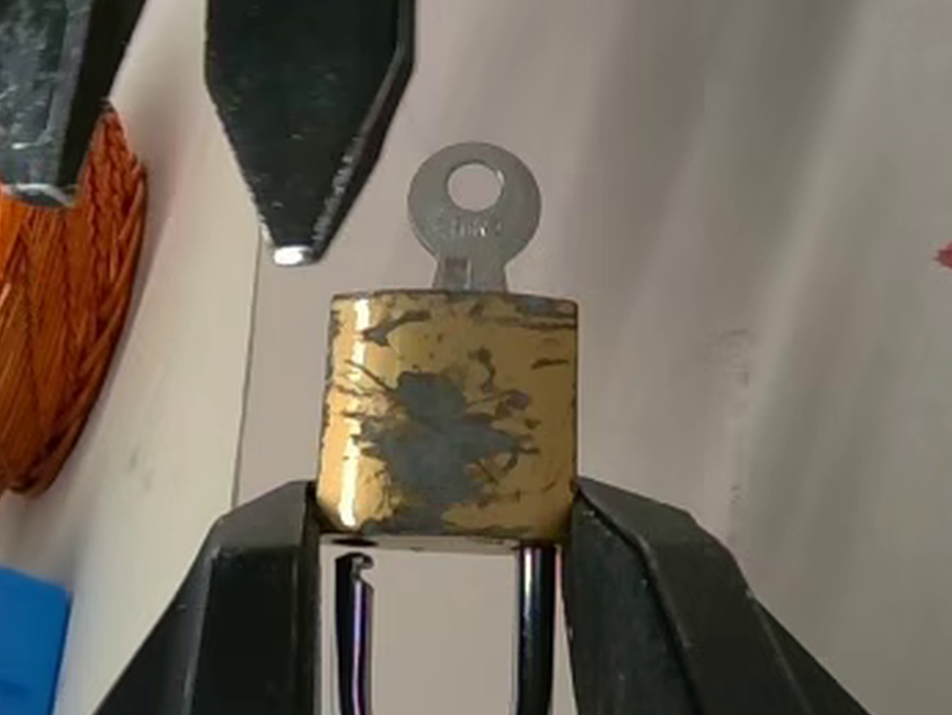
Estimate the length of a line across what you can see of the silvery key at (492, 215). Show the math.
Real size: about 1.3 cm
Opposite edges: (408, 215), (540, 215)
Apparent size = 540 - 408 = 132 px
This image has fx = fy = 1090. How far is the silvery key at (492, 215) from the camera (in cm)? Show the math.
Distance from the camera = focal length * real size / apparent size = 1090 * 1.3 / 132 = 10.7 cm
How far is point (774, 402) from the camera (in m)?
0.14
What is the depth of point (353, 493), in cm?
9.3
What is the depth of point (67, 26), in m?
0.09
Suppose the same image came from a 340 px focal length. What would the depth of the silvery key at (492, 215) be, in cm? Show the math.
Distance from the camera = focal length * real size / apparent size = 340 * 1.3 / 132 = 3.3 cm
